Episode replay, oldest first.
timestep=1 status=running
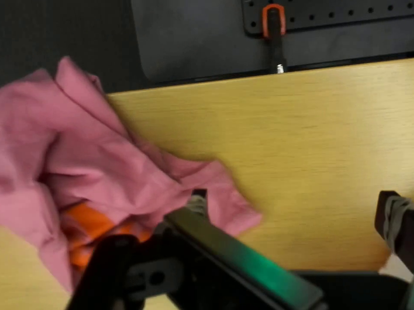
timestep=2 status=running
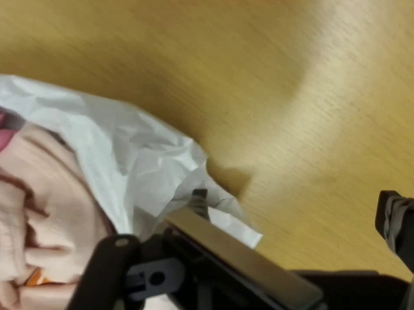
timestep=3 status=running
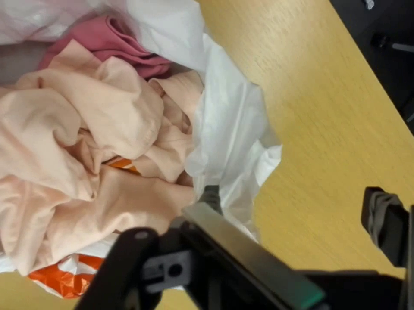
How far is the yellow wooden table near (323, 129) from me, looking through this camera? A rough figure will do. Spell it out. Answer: thirty-nine centimetres
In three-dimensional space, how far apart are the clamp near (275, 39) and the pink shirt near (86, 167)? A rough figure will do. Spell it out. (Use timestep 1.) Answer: twenty-eight centimetres
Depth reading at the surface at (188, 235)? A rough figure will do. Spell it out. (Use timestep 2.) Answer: eleven centimetres
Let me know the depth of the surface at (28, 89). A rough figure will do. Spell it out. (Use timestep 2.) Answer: twenty centimetres
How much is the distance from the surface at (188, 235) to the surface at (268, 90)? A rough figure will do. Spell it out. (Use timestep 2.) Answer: fifteen centimetres
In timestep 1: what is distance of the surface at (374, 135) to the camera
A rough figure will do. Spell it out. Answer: twenty-nine centimetres
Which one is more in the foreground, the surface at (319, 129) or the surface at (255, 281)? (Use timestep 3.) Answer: the surface at (255, 281)
